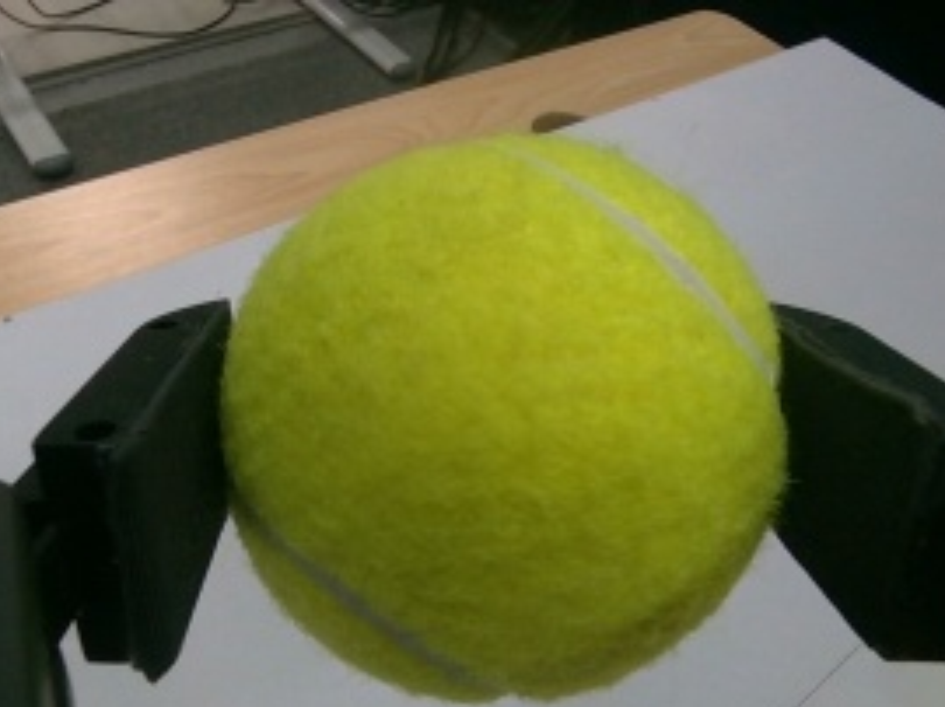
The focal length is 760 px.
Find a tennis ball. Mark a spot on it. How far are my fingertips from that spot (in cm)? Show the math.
Where the fingertips would meet: pixel (474, 387), depth ≈ 10.8 cm
Tennis ball: pixel (505, 432), depth ≈ 7.6 cm
Forward = object depth - fingertip depth = 7.6 - 10.8 = -3.2 cm
Right of the fingertips ≈ 0.2 cm
Down from the fingertips ≈ 0.6 cm
Distance = √(forward² + right² + down²) = √((-3.2)² + 0.2² + 0.6²) = 3.3 cm
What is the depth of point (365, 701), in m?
0.24
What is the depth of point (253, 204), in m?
0.42
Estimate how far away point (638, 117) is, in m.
0.49
